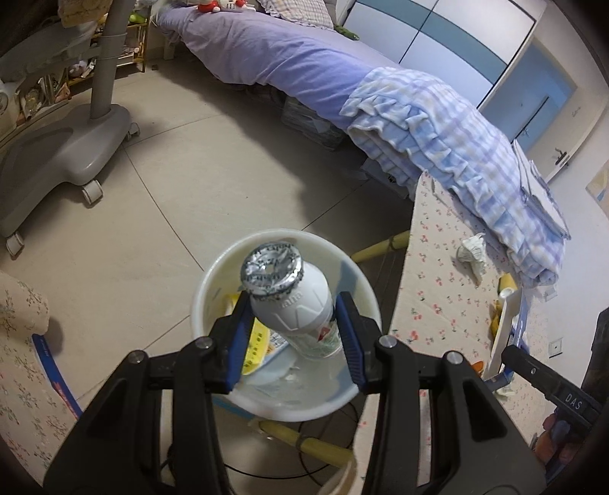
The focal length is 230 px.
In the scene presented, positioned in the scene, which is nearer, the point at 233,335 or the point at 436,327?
the point at 233,335

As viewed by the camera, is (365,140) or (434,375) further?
(365,140)

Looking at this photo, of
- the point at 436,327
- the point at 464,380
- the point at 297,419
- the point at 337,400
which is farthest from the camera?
the point at 436,327

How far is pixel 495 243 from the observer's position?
405 millimetres

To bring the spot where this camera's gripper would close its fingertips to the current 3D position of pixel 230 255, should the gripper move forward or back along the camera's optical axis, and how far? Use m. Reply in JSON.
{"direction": "forward", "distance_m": 0.075}

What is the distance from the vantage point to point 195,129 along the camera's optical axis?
0.728 meters

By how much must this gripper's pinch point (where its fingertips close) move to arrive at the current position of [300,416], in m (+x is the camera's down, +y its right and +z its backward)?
(0.112, 0.004, -0.023)

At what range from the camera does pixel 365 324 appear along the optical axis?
0.089 m

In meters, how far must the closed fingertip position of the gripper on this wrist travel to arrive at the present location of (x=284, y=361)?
0.259

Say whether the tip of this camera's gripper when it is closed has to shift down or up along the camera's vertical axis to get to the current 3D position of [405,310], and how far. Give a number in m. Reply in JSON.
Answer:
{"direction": "down", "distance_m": 0.046}

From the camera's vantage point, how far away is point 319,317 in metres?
0.095

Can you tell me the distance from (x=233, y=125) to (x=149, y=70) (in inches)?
32.93

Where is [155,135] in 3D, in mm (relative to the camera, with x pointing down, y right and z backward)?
(-366, -488, -655)

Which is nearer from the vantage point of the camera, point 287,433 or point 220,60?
point 287,433

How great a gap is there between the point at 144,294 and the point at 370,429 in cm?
47.7

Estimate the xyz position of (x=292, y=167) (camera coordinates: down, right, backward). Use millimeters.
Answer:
(-248, -12, -775)

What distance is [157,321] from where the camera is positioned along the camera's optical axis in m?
0.403

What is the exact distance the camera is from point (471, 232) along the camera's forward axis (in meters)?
0.398

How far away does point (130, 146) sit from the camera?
594mm

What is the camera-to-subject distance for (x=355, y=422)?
41.5cm

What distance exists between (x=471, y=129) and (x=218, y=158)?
28.15 inches

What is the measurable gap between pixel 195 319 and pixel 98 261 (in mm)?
453

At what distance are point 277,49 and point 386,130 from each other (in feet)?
1.535

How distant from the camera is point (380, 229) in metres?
0.771

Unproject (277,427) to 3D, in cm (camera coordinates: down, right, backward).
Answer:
(33.2, -3.2, -31.7)

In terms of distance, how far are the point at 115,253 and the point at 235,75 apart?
2.484 feet

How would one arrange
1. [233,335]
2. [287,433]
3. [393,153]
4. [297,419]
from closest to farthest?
[233,335] < [297,419] < [287,433] < [393,153]
